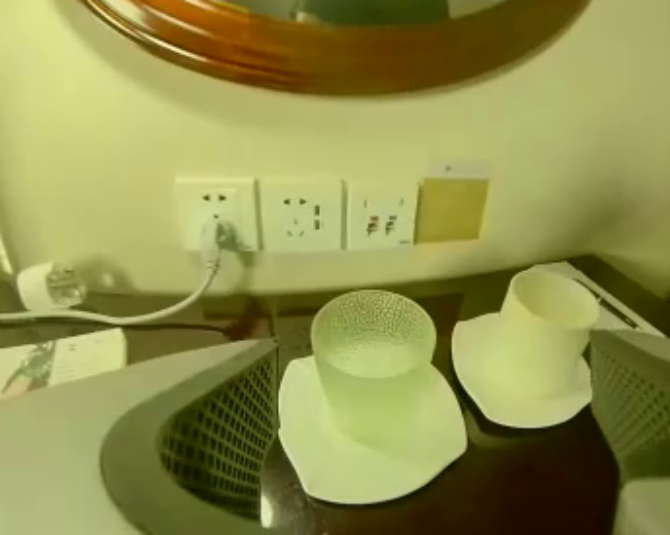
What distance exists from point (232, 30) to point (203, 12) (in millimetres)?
35

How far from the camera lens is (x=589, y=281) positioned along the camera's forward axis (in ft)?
1.189

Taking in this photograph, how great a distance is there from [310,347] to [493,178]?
311 mm

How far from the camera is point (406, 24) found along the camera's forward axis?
0.752 feet

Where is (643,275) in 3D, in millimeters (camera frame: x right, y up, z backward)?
(830, -78, -540)

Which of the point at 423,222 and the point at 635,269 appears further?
the point at 635,269

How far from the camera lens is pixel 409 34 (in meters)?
0.231

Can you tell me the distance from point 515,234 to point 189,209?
44.6 centimetres

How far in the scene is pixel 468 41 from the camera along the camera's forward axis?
232 millimetres

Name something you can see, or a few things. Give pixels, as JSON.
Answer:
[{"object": "white saucer", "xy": [339, 467]}]

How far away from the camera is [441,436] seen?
214 mm

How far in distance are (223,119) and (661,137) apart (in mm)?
785

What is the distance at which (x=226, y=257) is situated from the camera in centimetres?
37.2

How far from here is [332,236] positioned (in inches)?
14.30

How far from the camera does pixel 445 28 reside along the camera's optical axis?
0.226 m

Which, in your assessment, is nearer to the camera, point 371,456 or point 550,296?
point 371,456

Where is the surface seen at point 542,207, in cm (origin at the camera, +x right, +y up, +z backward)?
(32.1, 8.4, -37.8)

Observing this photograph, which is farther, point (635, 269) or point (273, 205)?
point (635, 269)
